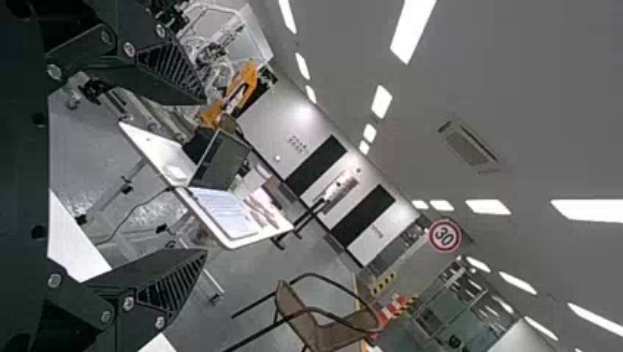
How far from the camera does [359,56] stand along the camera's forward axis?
4742 mm

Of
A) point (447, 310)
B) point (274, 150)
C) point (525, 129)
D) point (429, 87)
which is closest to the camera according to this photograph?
point (525, 129)

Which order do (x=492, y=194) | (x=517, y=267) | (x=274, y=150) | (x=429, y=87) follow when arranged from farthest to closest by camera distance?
(x=274, y=150) → (x=517, y=267) → (x=492, y=194) → (x=429, y=87)

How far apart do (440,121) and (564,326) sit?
5867mm

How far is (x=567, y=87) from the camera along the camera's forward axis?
2.219 meters

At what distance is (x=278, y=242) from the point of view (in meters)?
4.583

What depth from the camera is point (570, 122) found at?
2.432m

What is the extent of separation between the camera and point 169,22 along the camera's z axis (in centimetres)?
294.3

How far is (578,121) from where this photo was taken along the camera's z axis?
7.778ft

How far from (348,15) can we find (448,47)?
5.233 ft

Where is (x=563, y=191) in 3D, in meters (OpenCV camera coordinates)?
(2.493, 0.172, 3.192)

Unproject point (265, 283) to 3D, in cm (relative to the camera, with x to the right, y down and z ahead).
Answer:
(-50.2, 107.4, 312.1)

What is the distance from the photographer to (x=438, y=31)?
2883 mm

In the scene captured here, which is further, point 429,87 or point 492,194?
point 492,194

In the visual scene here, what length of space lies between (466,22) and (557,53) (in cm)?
72.1

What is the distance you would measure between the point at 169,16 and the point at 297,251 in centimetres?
381.7

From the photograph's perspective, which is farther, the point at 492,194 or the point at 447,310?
the point at 447,310

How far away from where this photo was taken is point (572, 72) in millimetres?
2103

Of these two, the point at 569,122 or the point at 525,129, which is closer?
the point at 569,122

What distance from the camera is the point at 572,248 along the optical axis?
13.010ft

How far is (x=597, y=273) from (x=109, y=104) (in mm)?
5996

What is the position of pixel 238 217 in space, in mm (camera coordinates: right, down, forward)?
(-312, 175, 1283)

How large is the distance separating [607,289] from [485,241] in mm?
2686
